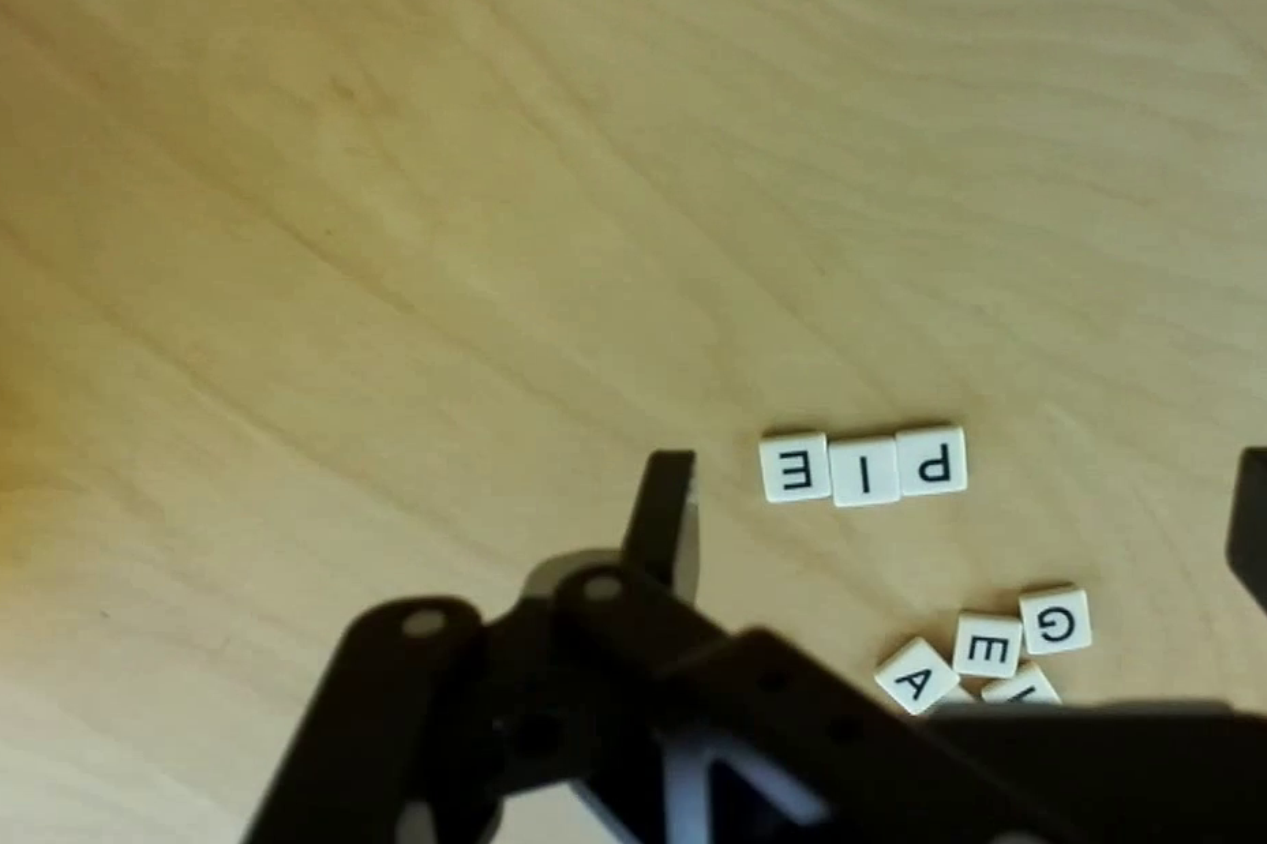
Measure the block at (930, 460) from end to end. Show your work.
Real size ≈ 1.9 cm
Opposite edges: (897, 464), (965, 457)
Size in pixels = √((965 - 897)² + (464 - 457)²) = 68 px
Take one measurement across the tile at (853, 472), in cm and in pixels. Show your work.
Real size ≈ 1.8 cm
Opposite edges: (830, 475), (897, 468)
Size in pixels = √((897 - 830)² + (475 - 468)²) = 67 px
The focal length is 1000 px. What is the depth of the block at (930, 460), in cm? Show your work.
Depth = focal length · real size / size in pixels = 1000 · 1.9 / 68 = 27.9 cm
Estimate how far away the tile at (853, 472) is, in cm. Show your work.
Depth = focal length · real size / size in pixels = 1000 · 1.8 / 67 = 26.9 cm
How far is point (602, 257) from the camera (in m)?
0.266
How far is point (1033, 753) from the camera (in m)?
0.091
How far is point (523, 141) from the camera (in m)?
0.258
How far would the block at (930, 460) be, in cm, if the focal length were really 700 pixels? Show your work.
Depth = focal length · real size / size in pixels = 700 · 1.9 / 68 = 19.6 cm
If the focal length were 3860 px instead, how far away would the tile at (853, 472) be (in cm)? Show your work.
Depth = focal length · real size / size in pixels = 3860 · 1.8 / 67 = 103.7 cm
